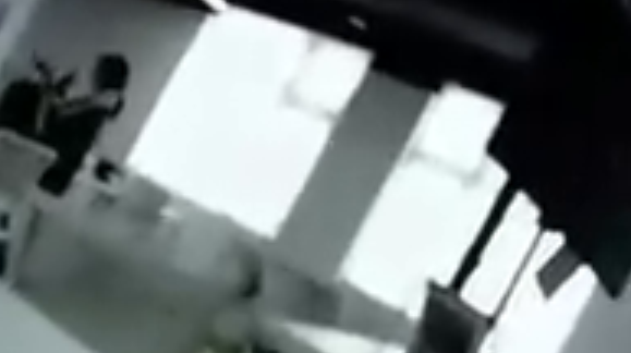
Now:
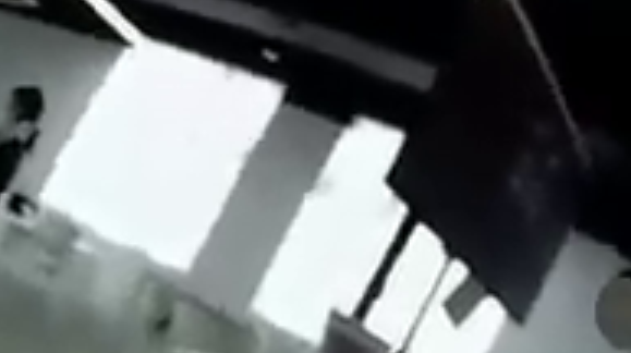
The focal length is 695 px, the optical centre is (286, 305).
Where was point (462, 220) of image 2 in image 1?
[562, 192]
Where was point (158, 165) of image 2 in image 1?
[246, 132]
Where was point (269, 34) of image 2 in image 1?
[360, 3]
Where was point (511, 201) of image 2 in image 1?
[612, 174]
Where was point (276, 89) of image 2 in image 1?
[363, 57]
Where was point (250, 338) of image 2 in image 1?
[336, 304]
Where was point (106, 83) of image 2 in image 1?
[190, 51]
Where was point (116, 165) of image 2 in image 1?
[201, 131]
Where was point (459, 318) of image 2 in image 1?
[550, 290]
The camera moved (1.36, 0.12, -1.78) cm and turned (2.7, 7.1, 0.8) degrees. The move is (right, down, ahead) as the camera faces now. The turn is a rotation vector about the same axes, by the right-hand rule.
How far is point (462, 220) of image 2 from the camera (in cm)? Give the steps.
Match in image 1: (562, 192)
Lens distortion: too large to triangulate
Estimated depth ≈ 99.3 cm
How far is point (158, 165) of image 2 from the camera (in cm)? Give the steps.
Match in image 1: (246, 132)
Lens distortion: small
Corrected for the turn = (246, 132) rotated by (-2.7, -7.1, -0.8) degrees = (157, 165)
Disparity in x = 157 - 158 = -1 px, too small to triangulate
Estimated depth ≈ 497.4 cm
